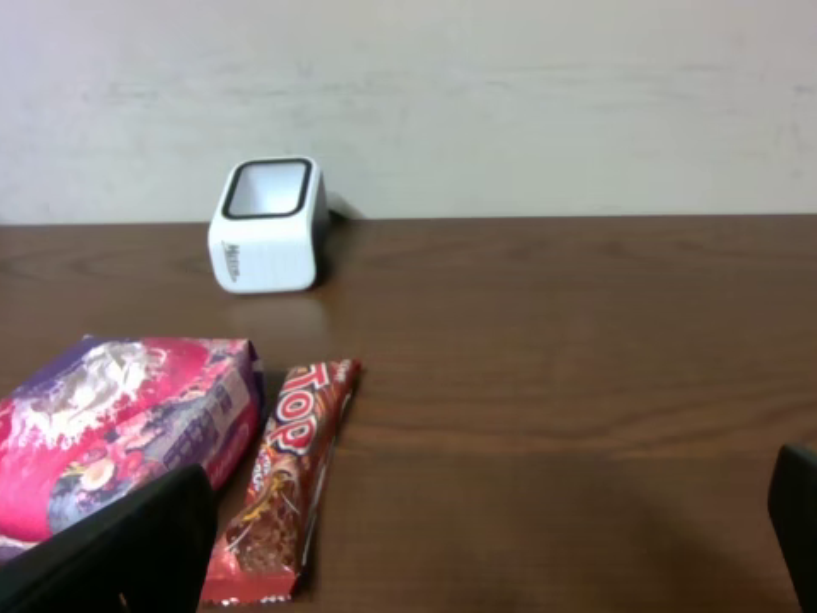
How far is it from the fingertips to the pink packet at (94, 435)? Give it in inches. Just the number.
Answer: 9.5
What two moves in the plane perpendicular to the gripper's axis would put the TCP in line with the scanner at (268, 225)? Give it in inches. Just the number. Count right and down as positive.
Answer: -7.0, 2.3
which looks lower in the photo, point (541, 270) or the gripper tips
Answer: the gripper tips
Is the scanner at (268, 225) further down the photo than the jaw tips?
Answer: no
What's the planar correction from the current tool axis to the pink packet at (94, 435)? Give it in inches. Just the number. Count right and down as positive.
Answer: -7.1, 3.5
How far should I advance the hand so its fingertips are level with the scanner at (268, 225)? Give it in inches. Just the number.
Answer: 14.4
